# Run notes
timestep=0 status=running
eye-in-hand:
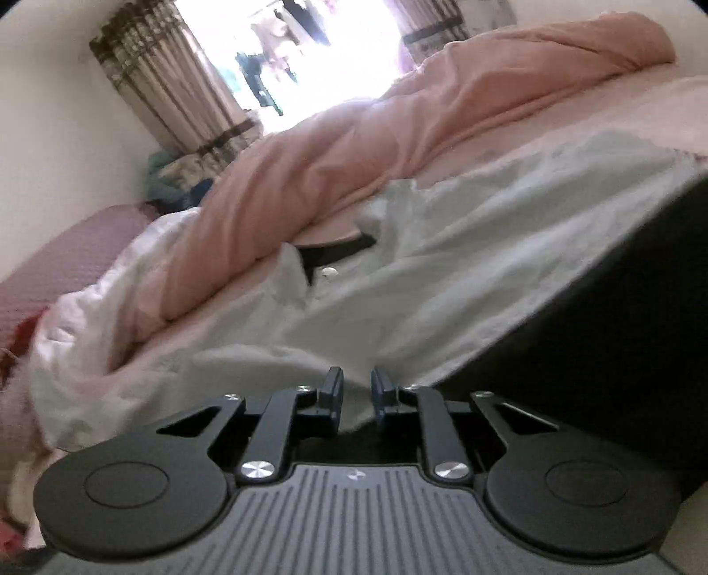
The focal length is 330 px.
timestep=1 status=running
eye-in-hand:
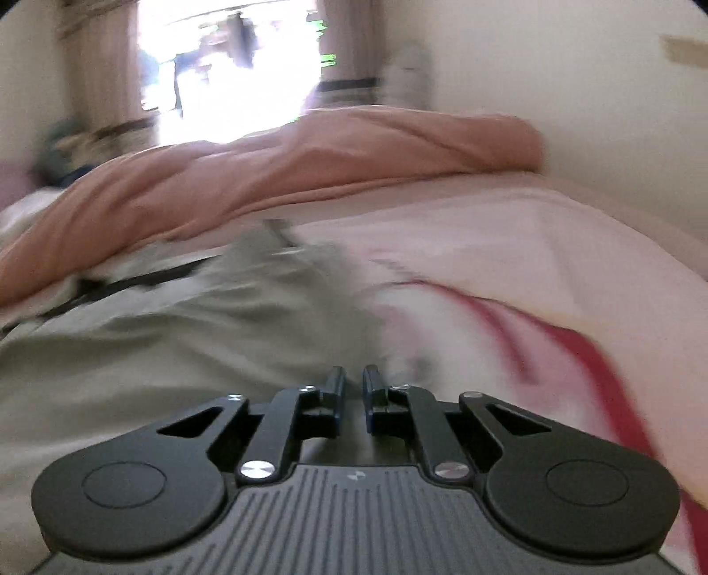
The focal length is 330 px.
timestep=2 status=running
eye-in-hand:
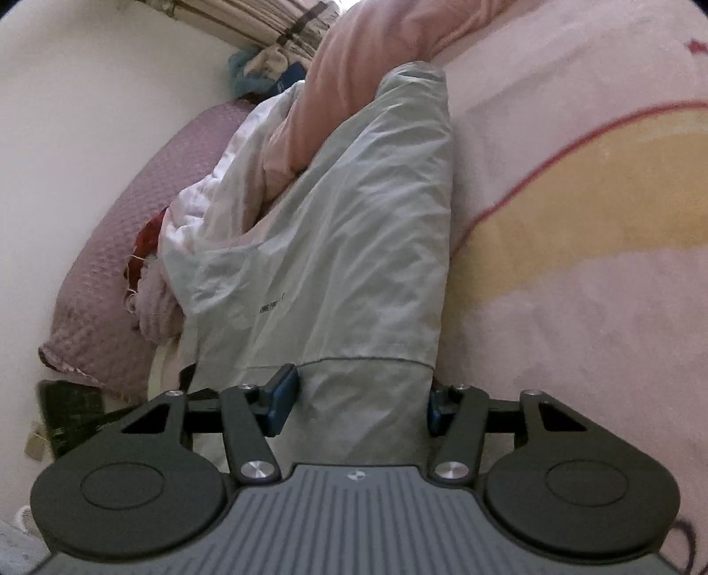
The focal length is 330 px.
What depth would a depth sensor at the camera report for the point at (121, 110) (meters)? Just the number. 1.41
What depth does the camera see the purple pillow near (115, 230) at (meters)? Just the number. 1.11
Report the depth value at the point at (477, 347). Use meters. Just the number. 0.13
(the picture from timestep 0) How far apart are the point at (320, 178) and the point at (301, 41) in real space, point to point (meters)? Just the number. 2.74
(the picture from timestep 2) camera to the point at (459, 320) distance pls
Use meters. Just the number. 0.15
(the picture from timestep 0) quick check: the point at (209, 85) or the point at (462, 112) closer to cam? point at (462, 112)
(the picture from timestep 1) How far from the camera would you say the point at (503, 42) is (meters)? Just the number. 1.14
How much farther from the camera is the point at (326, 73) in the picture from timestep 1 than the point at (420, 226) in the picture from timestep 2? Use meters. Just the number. 1.98
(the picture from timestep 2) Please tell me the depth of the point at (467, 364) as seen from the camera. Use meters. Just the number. 0.13
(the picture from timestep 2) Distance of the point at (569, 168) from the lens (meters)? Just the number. 0.12
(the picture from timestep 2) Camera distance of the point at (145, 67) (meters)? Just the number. 1.50
